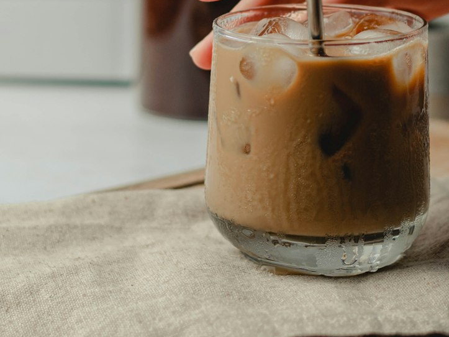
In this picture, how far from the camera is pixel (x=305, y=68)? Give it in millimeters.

565 millimetres

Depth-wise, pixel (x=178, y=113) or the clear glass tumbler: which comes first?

the clear glass tumbler

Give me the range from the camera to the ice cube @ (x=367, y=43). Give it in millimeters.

570 millimetres

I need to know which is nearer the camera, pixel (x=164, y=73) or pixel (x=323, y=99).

pixel (x=323, y=99)

